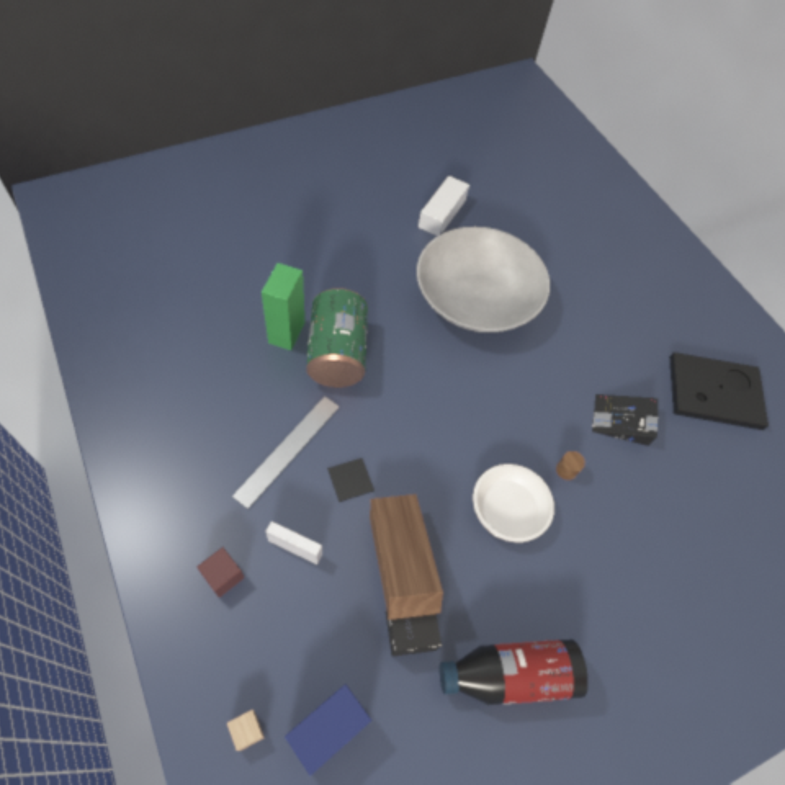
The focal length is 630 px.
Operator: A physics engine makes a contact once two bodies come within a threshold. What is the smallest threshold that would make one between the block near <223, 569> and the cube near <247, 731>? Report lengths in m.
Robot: 0.119
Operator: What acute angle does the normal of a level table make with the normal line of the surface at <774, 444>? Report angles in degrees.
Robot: 0
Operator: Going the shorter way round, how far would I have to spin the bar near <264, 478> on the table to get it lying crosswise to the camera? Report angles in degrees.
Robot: 54
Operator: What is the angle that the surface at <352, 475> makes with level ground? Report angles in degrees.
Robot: 0
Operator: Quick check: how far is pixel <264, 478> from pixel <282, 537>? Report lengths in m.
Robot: 0.093
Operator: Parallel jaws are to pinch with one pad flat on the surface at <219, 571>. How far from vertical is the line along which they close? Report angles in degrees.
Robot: 1
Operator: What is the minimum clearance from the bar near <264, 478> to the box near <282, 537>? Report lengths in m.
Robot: 0.041
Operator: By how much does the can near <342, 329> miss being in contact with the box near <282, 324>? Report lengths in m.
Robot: 0.010
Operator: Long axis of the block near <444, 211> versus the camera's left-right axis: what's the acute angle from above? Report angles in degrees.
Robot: 61
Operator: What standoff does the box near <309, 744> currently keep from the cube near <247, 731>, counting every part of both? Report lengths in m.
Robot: 0.022
